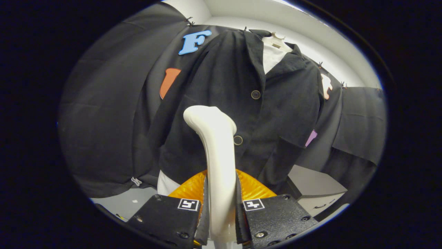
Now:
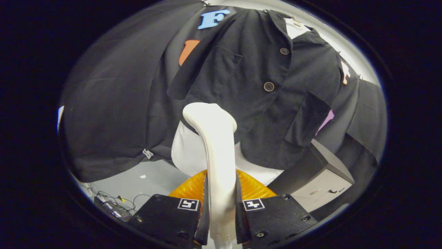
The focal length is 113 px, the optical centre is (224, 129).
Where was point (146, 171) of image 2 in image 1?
[137, 196]
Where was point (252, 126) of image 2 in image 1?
hidden
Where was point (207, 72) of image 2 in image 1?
[177, 128]
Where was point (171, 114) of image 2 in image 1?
[155, 148]
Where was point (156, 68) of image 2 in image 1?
[139, 100]
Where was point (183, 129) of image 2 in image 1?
[164, 176]
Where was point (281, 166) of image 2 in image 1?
hidden
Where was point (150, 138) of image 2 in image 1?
[137, 167]
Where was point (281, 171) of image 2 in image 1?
hidden
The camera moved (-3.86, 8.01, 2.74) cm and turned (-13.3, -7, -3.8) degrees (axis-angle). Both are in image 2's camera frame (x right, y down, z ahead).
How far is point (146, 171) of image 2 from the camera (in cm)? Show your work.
Match in image 1: (137, 196)
Lens distortion: too large to triangulate
Depth ≈ 87.0 cm
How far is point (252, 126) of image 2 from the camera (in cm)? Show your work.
Match in image 1: hidden, so can't triangulate
Depth ≈ 23.5 cm
